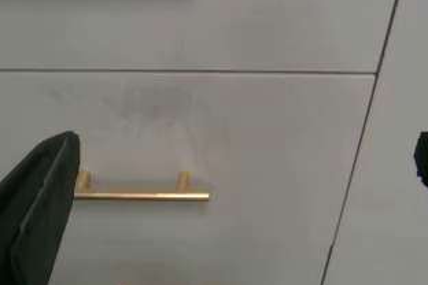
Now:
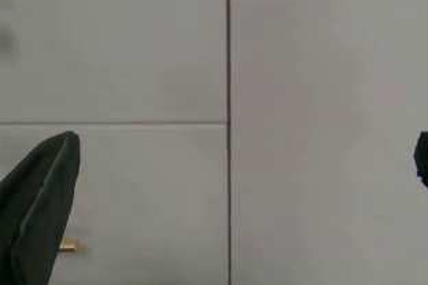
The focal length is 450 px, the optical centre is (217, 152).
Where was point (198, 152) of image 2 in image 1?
[341, 101]
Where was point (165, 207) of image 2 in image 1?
[293, 160]
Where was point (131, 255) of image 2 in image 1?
[244, 213]
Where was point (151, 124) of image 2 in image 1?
[305, 71]
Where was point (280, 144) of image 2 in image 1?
[422, 93]
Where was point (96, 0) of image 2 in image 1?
out of view
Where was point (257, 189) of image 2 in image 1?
[386, 141]
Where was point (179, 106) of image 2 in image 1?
[337, 51]
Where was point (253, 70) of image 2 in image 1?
[418, 14]
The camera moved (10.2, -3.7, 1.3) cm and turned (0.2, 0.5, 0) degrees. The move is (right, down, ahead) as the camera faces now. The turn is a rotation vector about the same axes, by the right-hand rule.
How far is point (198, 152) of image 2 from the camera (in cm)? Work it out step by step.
Same point in image 1: (341, 101)
Lens distortion: small
Without the rotation = (341, 101) rotated by (-0.2, -0.5, 0) degrees = (337, 103)
Disparity in x = 337 − 198 = 139 px
Pixels from centre = 337 − 217 = 120 px
Depth = (focal length × move right − pixels from centre × move ahead) / disparity = (450 × 10.2 − 120 × 1.3) / 139 = (4590 − 156) / 139 = 4434 / 139 = 31.9 cm
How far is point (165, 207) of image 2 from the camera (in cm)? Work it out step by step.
Same point in image 1: (293, 160)
Lens distortion: small
Without the rotation = (293, 160) rotated by (-0.2, -0.5, 0) degrees = (289, 162)
Disparity in x = 289 − 165 = 124 px
Pixels from centre = 289 − 217 = 72 px
Depth = (focal length × move right − pixels from centre × move ahead) / disparity = (450 × 10.2 − 72 × 1.3) / 124 = (4590 − 93.6) / 124 = 4496.4 / 124 = 36.3 cm
